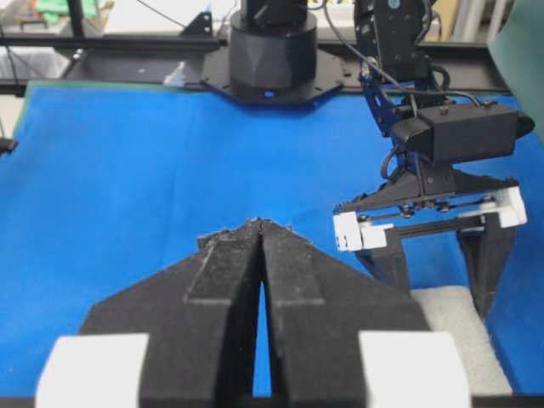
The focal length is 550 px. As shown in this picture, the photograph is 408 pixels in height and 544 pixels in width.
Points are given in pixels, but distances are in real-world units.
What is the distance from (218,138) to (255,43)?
145 millimetres

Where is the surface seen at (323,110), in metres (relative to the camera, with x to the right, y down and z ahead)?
(0.075, -0.139, 0.758)

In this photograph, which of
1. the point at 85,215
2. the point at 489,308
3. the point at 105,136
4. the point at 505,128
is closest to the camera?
the point at 505,128

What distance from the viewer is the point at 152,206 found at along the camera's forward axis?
58.3 centimetres

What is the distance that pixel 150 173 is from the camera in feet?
2.067

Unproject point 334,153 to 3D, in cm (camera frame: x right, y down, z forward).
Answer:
(8.1, -7.2, 67.7)

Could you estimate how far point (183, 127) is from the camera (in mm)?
713

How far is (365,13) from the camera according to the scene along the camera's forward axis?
0.449 meters

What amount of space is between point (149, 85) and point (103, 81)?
0.074 m

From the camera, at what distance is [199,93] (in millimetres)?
785

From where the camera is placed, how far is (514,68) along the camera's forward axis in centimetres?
79.7

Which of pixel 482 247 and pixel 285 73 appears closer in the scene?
pixel 482 247

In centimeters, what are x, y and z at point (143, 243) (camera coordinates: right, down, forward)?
(-12.2, 3.1, 53.9)

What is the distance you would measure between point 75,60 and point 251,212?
46.5 centimetres

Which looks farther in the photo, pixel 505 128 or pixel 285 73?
pixel 285 73

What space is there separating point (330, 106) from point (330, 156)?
128 mm

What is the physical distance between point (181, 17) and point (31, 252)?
28.51 inches

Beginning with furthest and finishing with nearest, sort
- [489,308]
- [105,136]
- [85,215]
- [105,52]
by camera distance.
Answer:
[105,52] → [105,136] → [85,215] → [489,308]

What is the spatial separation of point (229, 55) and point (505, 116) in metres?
0.514

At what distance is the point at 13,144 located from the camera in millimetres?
660

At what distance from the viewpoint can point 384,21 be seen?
1.433 feet

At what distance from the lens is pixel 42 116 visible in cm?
72.2

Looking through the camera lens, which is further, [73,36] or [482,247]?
[73,36]
